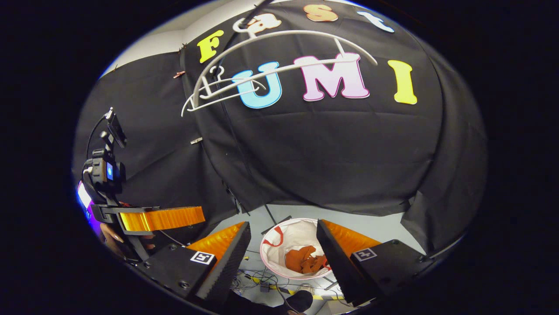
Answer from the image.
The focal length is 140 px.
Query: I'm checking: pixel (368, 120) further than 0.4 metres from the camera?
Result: Yes
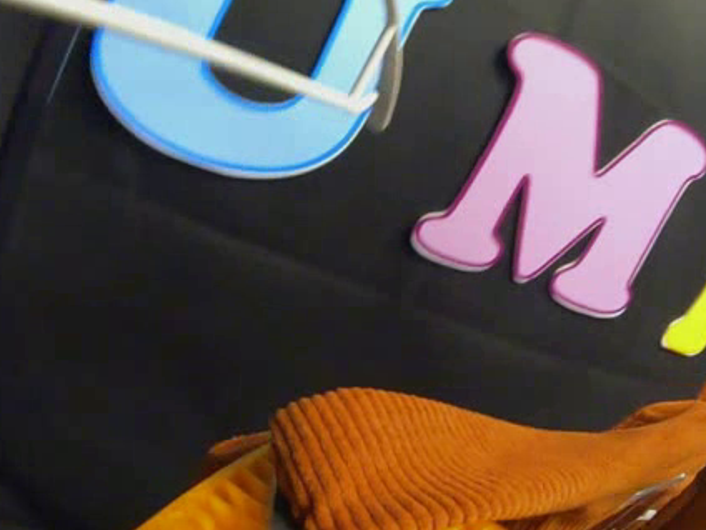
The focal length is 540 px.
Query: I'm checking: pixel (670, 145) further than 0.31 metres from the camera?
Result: Yes
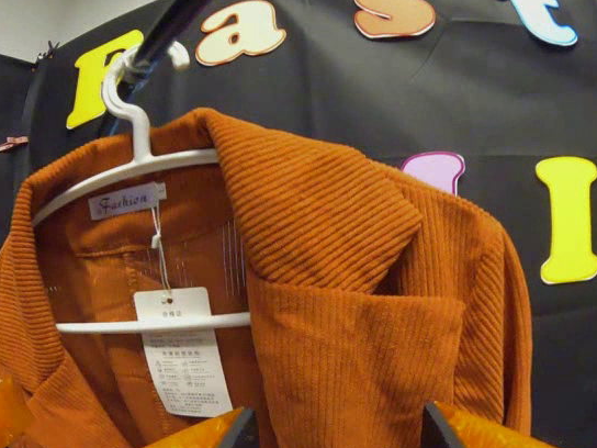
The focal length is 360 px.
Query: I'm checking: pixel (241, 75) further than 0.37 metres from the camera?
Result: Yes
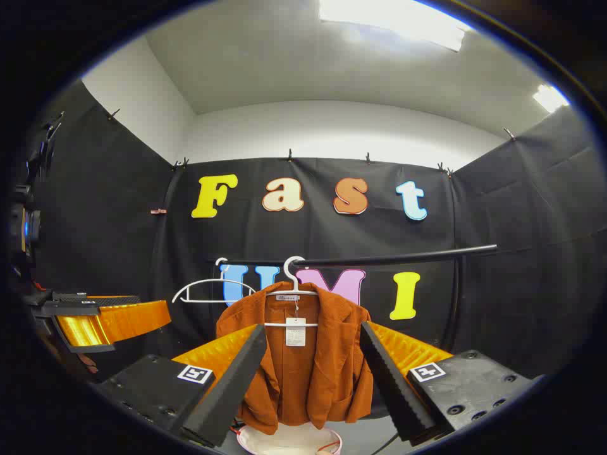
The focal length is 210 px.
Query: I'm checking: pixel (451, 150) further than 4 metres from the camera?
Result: No
